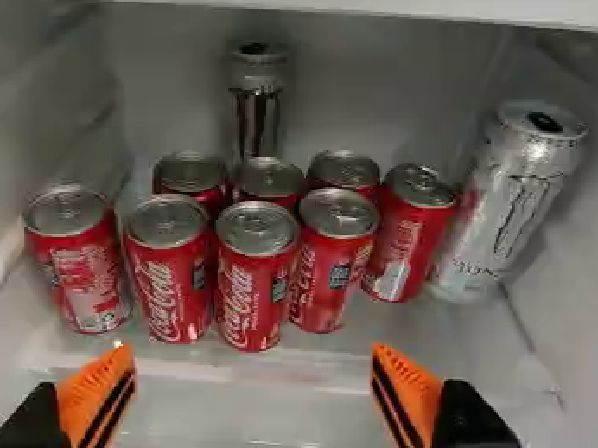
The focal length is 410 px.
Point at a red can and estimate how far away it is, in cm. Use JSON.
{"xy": [417, 201], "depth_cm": 29.5}
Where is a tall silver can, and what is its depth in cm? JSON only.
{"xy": [529, 156], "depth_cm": 26.3}
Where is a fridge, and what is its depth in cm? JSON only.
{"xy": [11, 26], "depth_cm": 25.6}
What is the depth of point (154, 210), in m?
0.273
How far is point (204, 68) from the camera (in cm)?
40.5
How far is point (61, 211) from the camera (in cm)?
26.6
